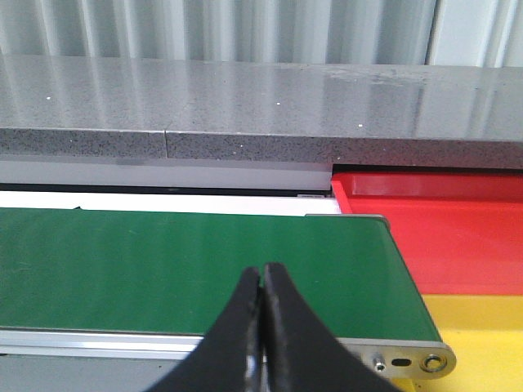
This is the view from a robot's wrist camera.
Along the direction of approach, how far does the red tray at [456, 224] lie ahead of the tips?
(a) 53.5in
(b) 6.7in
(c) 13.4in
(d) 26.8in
(c)
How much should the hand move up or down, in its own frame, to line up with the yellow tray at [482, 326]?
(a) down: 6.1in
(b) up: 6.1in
(a)
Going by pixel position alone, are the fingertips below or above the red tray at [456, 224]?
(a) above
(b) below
(b)
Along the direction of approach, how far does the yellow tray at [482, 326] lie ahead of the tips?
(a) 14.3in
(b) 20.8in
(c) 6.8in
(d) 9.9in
(c)
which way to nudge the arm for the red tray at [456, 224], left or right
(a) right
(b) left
(a)
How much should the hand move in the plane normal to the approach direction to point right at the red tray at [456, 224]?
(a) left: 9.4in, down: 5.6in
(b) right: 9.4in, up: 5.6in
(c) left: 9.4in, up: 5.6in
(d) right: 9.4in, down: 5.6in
(d)
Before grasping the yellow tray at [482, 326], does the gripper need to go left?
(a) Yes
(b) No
(b)
